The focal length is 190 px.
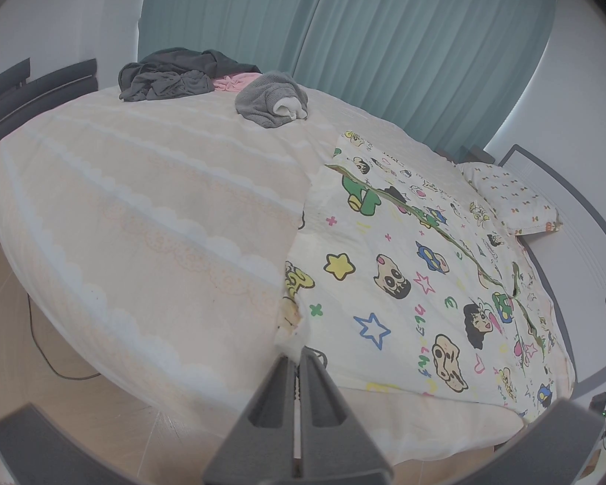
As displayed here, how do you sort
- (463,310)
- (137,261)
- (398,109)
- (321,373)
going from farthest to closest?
(398,109) > (463,310) > (137,261) > (321,373)

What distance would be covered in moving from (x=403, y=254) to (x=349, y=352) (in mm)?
111

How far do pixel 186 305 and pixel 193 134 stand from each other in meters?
0.24

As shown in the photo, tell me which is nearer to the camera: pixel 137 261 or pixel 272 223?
pixel 137 261

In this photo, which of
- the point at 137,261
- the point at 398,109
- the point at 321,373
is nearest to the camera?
the point at 321,373

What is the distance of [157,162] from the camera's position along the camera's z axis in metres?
0.16

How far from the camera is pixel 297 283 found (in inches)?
4.76

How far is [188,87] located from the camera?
349mm

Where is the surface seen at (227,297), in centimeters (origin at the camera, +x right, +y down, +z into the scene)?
(-4.6, 3.3, 10.7)

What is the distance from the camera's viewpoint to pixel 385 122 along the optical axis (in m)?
0.96

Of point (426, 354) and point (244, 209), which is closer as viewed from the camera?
point (426, 354)

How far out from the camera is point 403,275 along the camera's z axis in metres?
0.15

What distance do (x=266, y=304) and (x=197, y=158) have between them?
176 millimetres

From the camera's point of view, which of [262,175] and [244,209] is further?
[262,175]

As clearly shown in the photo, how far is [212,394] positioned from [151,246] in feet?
0.32

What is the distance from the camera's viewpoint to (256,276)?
12.2 centimetres

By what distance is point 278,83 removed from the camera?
12.02 inches

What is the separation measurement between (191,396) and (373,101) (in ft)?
5.71

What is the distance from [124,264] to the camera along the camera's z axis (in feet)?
0.30

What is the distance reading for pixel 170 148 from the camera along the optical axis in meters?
0.18

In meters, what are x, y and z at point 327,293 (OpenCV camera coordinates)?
(0.016, 0.032, 0.118)

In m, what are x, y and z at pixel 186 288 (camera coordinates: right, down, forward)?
(-0.070, 0.027, 0.101)

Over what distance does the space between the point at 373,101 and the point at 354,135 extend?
49.11 inches
